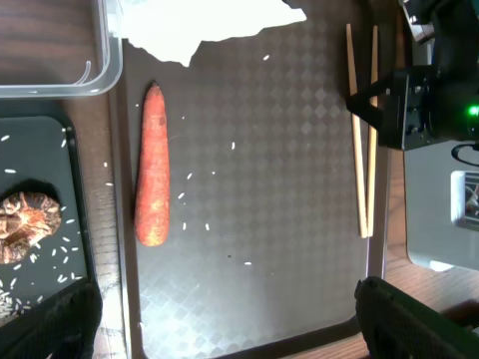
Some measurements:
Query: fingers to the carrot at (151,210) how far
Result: ~18.8 centimetres
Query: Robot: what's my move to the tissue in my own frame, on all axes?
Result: Left 5.2 centimetres / up 6.9 centimetres / forward 21.2 centimetres
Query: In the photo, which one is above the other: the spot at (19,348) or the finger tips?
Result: The finger tips
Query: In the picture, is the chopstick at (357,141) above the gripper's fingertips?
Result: Yes
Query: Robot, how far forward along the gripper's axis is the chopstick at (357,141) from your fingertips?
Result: ~28.2 centimetres
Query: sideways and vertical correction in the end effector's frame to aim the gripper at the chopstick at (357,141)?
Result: Right 14.4 centimetres / down 5.1 centimetres
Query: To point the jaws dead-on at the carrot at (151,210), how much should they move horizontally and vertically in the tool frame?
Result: Left 6.7 centimetres / down 7.0 centimetres
